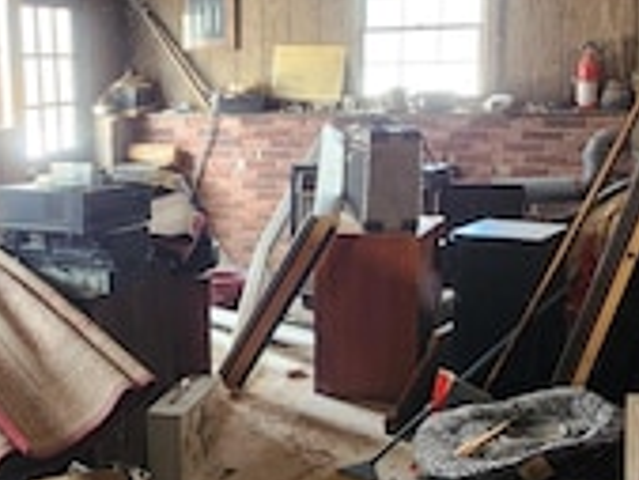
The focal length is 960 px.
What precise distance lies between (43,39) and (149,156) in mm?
1134

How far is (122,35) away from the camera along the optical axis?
7.20 m

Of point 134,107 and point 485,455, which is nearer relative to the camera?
point 485,455

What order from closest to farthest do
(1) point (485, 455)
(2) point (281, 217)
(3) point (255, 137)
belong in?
1. (1) point (485, 455)
2. (2) point (281, 217)
3. (3) point (255, 137)

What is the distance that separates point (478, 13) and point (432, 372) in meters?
3.04

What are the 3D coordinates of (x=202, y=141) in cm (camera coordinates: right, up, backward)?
(-89, 71, -692)

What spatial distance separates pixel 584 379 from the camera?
11.0ft

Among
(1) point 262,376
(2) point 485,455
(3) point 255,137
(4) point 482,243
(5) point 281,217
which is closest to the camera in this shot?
(2) point 485,455

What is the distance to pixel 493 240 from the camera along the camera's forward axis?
4106 millimetres

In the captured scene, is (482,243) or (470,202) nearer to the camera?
(482,243)

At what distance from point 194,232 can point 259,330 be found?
60 cm

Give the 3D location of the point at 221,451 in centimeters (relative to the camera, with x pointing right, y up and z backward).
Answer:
(-42, -86, -389)

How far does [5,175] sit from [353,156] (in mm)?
2474

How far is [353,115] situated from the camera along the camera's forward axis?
6.55m

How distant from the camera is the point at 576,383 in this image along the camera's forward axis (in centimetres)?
330

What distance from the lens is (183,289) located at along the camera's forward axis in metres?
4.14

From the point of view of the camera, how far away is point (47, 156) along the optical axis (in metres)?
6.51

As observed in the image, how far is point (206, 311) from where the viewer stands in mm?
4305

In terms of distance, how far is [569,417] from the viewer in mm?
2899

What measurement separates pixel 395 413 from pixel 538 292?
2.61 ft

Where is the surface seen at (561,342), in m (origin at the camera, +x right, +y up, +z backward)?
(0.90, -0.40, -3.97)

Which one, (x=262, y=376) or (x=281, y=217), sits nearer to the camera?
(x=262, y=376)

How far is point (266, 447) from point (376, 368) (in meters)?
0.79
